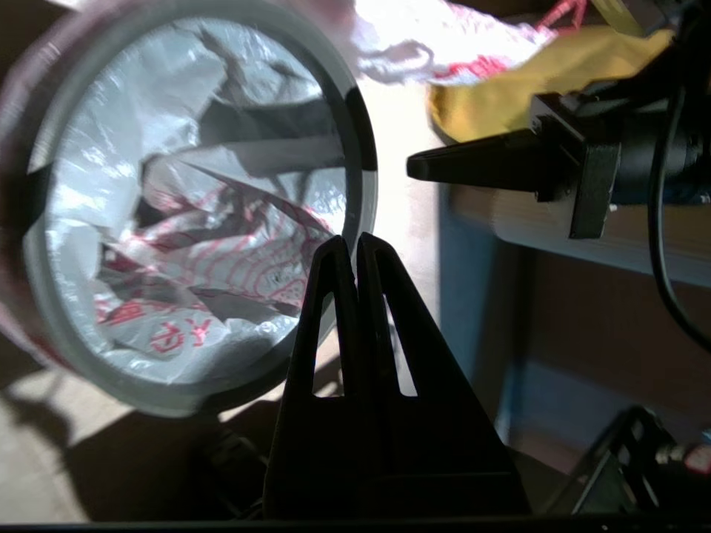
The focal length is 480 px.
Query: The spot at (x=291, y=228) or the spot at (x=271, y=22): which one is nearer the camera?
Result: I'd say the spot at (x=271, y=22).
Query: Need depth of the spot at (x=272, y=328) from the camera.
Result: It's about 36.0 centimetres away.
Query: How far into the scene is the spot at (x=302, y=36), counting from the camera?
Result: Its depth is about 31.8 centimetres.
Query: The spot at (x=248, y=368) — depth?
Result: About 33.3 centimetres.
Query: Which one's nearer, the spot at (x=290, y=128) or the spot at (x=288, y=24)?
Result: Closer: the spot at (x=288, y=24)
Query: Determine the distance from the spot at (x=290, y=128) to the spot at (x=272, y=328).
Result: It's about 15.1 centimetres.
